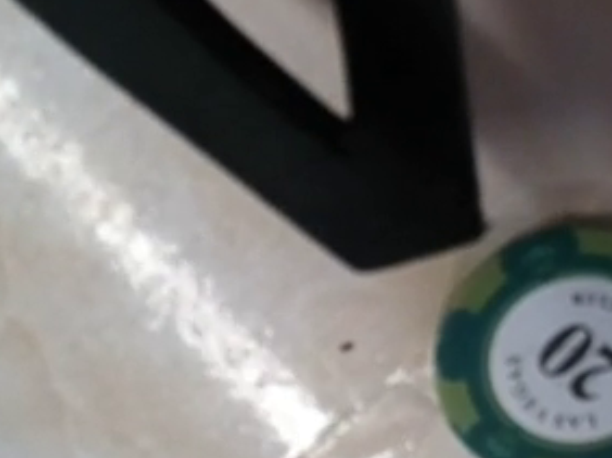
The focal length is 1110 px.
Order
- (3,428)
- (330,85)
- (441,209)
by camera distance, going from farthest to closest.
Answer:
(3,428), (330,85), (441,209)

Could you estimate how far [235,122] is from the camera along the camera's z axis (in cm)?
11.8

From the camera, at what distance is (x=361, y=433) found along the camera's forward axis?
0.553 ft

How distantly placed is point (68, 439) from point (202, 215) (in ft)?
0.145

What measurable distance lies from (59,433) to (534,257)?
0.080 metres

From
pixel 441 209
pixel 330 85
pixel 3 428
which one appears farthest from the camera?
pixel 3 428

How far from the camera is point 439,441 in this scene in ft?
0.549

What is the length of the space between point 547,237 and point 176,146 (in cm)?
5.4

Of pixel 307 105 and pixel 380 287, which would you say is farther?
pixel 380 287

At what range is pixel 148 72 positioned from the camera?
0.118 m

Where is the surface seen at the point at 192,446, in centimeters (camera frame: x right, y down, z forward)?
(-1.8, 3.4, 17.2)

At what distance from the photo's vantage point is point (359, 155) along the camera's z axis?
11.7 cm

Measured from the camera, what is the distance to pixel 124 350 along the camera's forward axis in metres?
0.169

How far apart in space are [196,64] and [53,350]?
7.1 centimetres

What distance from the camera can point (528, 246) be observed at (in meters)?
0.150

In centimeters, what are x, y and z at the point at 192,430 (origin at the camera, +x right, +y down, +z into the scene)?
(-1.8, 3.1, 17.2)

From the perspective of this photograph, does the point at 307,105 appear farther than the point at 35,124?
No

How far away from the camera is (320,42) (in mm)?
153

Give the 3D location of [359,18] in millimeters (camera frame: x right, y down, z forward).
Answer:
(5, -21, 109)

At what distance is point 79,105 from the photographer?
6.28 inches

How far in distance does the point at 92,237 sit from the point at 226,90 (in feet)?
0.182

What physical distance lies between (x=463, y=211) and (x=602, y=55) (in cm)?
4.6

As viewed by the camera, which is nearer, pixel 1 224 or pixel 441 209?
pixel 441 209
